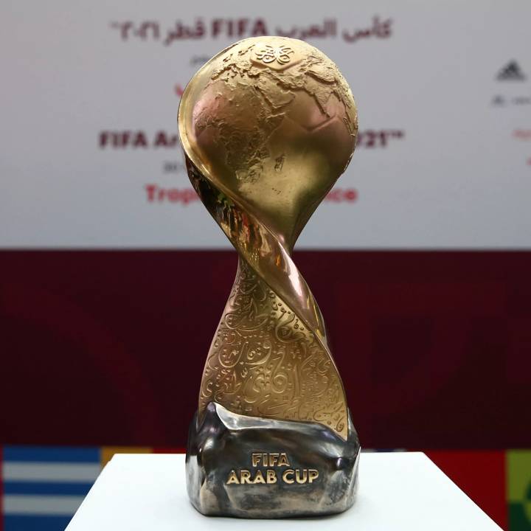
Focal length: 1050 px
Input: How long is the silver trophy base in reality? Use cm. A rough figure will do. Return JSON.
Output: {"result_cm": 15}
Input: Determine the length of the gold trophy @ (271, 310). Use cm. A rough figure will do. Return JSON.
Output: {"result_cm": 42}
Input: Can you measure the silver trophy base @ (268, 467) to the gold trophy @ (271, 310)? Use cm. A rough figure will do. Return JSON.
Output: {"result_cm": 14}
